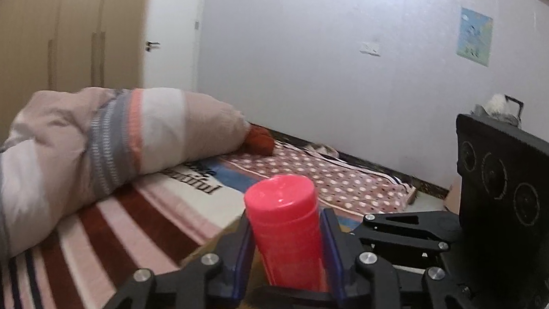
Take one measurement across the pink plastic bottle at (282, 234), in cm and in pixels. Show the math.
Physical span ≈ 3.0 cm
Opposite edges: (254, 238), (320, 231)
Apparent span = √((320 − 254)² + (238 − 231)²) = 66 px
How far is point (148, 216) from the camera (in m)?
0.485
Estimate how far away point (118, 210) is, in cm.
47.6
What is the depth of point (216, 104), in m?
0.748
